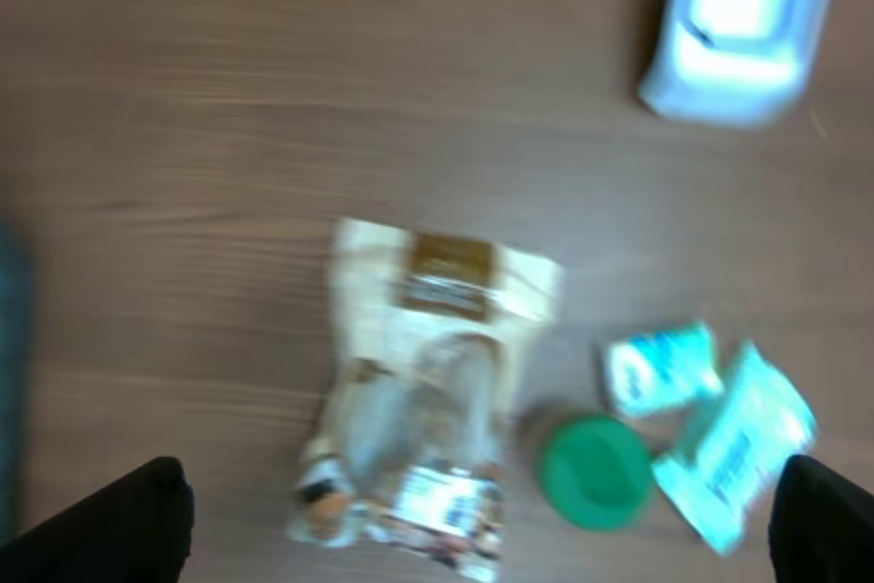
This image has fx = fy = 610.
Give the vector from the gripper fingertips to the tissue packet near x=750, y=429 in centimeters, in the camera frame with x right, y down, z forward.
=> (20.9, 7.0, 32.0)
